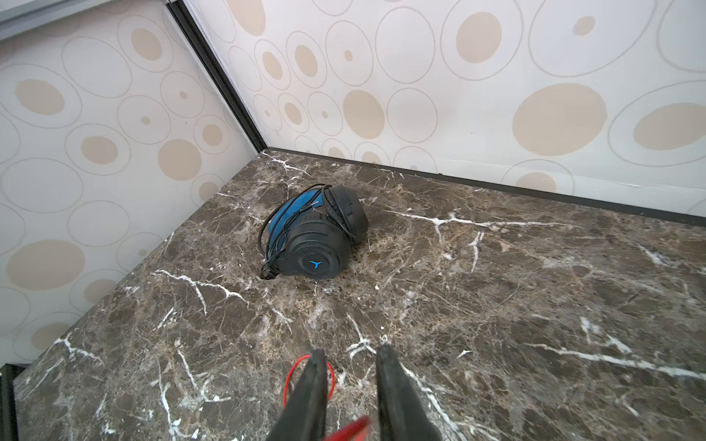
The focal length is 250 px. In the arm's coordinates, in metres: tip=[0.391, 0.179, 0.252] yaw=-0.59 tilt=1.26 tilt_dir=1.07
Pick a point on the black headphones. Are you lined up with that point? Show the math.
Black headphones: at (317, 224)
Going straight down, the gripper lands at: (413, 434)
Error right in the picture ~ -0.088 m
Error up in the picture ~ 0.218 m
Picture right, in the arm's axes = (cos(yaw), sin(yaw)) = (cos(-0.59), sin(-0.59)) = (0.831, -0.556)
Picture up, in the arm's axes = (-sin(yaw), cos(yaw)) = (0.556, 0.831)
Move = error right * picture right + error up * picture up = -0.088 * (0.831, -0.556) + 0.218 * (0.556, 0.831) = (0.048, 0.230) m
New position = tip + move = (0.391, 0.179) + (0.048, 0.230) = (0.439, 0.409) m
Distance to move = sqrt(0.048**2 + 0.230**2) = 0.235 m
Lined up (within 0.02 m)? 0.235 >= 0.02, so no
